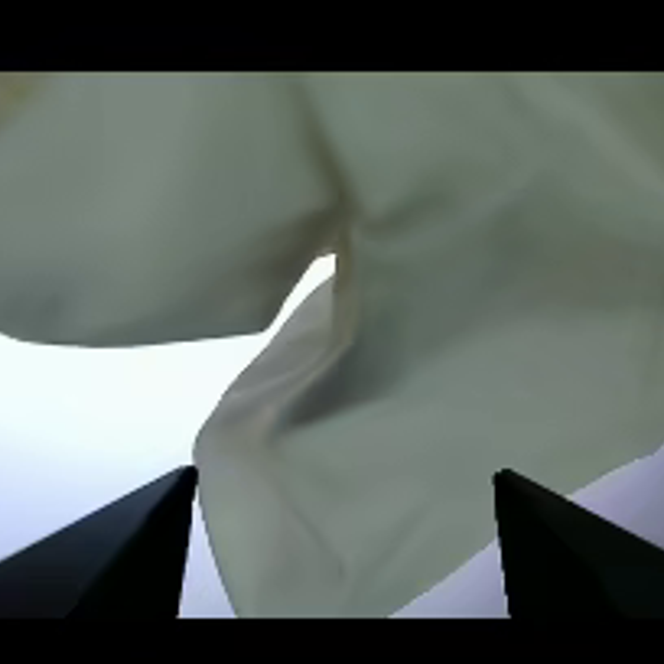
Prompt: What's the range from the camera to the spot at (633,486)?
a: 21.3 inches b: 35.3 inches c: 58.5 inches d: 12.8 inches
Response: d

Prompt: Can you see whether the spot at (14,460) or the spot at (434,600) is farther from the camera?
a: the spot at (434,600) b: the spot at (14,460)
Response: a

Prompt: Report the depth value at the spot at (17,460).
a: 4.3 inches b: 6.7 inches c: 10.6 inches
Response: c

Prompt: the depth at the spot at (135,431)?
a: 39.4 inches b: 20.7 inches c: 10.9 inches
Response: c

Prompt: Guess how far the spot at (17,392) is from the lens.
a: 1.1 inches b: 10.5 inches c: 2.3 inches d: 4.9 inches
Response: b

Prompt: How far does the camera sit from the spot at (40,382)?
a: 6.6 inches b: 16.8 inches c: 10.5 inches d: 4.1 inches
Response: c

